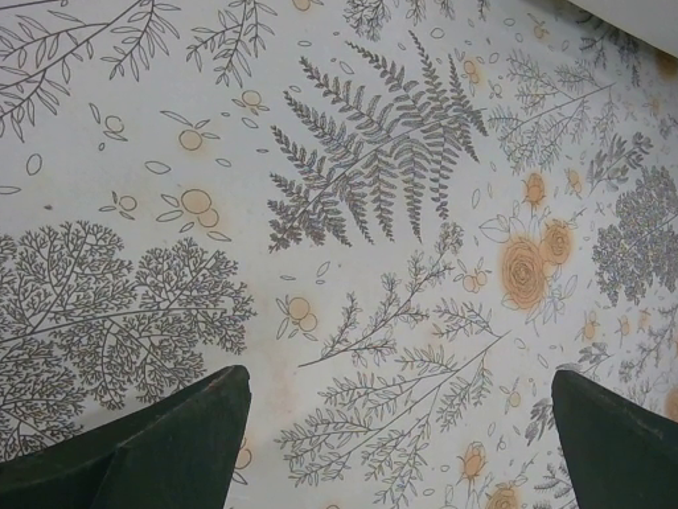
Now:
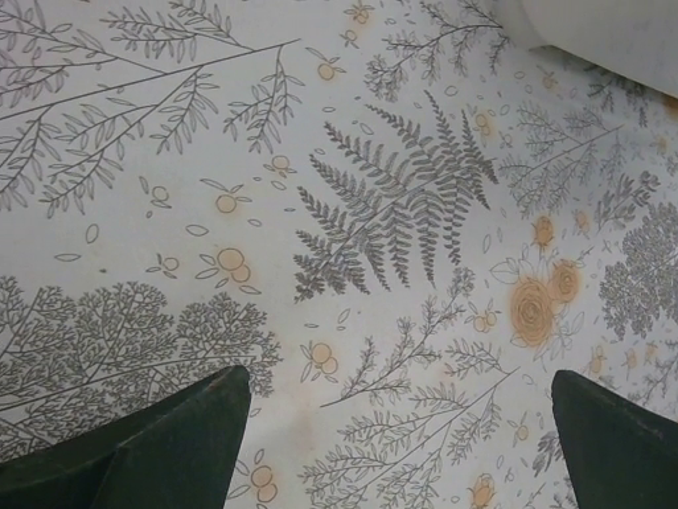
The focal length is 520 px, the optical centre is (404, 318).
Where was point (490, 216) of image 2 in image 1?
[480, 169]
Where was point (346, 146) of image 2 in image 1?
[325, 85]
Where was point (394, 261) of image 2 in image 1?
[377, 212]
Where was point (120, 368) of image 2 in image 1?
[71, 317]
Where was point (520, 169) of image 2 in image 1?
[510, 122]
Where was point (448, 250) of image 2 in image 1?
[435, 203]
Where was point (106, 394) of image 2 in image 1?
[54, 346]
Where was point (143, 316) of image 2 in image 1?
[96, 260]
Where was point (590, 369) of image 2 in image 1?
[583, 334]
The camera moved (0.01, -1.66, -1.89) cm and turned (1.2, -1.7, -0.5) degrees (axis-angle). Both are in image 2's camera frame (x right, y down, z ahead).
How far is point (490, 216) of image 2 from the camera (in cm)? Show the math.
Same point in image 1: (480, 169)
Lens distortion: small
With the camera's turn undone = (480, 169) rotated by (-1.2, 1.7, 0.5) degrees = (497, 181)
Parallax in y = 181 - 216 = -35 px
Pixels from centre = 181 - 318 = -137 px
Depth = (focal length * move down - pixels from centre * move ahead) / parallax = (520 * (-1.66) - (-137) * (-1.89)) / (-35) = (-863.2 - 258.93) / (-35) = -1122.13 / (-35) = 32.1 cm
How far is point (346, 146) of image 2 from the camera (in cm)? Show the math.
Same point in image 1: (325, 85)
Lens distortion: small
With the camera's turn undone = (325, 85) rotated by (-1.2, 1.7, 0.5) degrees = (343, 98)
Parallax in y = 98 - 146 = -48 px
Pixels from centre = 98 - 318 = -220 px
Depth = (focal length * move down - pixels from centre * move ahead) / parallax = (520 * (-1.66) - (-220) * (-1.89)) / (-48) = (-863.2 - 415.8) / (-48) = -1279 / (-48) = 26.6 cm
